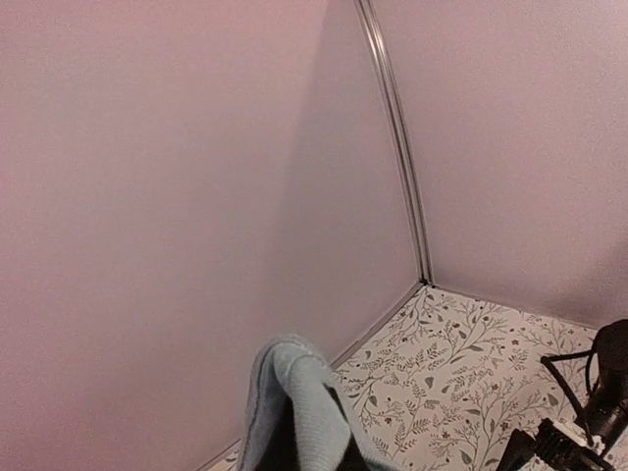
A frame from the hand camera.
**Straight-line distance, point (92, 423) to point (168, 165)? Use inches. Number only.**
17.6

**i need the depth for point (392, 23)
Use inches. Number only.**
26.0

**Point (245, 96): more than 10 inches from the lens or not?**
yes

**Not the pixel distance, the real one: how far is point (488, 339) from point (201, 266)? Use inches. Number only.**
23.8

**What's the z-distance of point (92, 423) from the camera? Use inches. Number only.**
16.1

**distance from point (431, 409) to point (392, 23)? Use inches. Number only.**
32.5

**Tell me how far into the scene point (431, 409) sits, measured from the camera. Use inches. Number only.**
21.1

